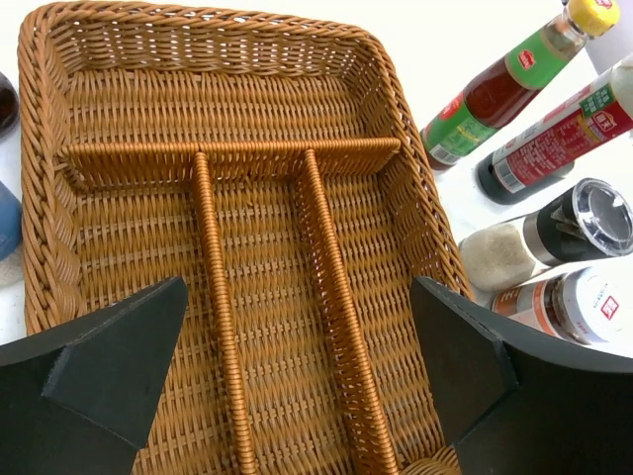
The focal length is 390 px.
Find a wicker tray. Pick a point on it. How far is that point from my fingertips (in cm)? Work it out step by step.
Where the fingertips would meet: pixel (297, 285), depth ≈ 14.9 cm
Wicker tray: pixel (229, 150), depth ≈ 27.8 cm
Ahead = object depth - fingertip depth = 27.8 - 14.9 = 12.9 cm
Right of the fingertips ≈ -5.3 cm
Down from the fingertips ≈ -8.3 cm
Total distance = √(ahead² + right² + down²) = √(12.9² + (-5.3)² + (-8.3)²) = 16.2 cm
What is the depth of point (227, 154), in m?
0.284
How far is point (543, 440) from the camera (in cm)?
6.7
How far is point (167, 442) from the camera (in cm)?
25.2
